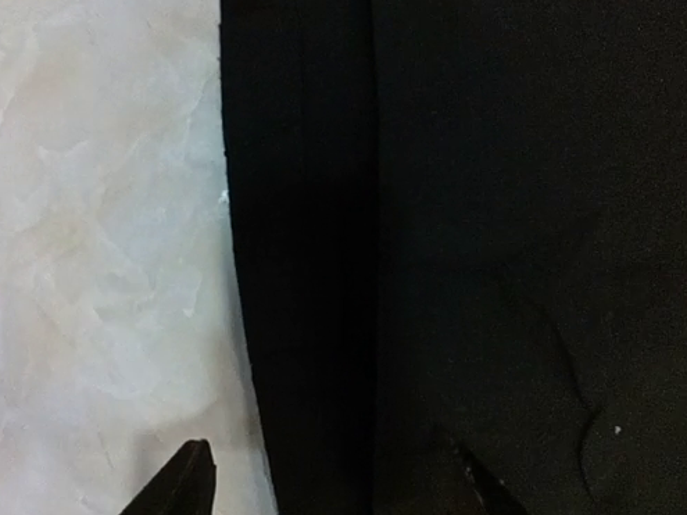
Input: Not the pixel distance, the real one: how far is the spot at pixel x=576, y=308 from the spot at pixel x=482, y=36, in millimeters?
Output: 86
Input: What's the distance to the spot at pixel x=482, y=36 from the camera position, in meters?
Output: 0.123
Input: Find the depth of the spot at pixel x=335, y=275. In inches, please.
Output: 4.8
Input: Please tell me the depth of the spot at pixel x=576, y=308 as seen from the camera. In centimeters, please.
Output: 13.2
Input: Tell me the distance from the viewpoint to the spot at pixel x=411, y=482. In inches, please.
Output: 5.0
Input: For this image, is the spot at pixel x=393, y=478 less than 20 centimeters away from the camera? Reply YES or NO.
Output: YES
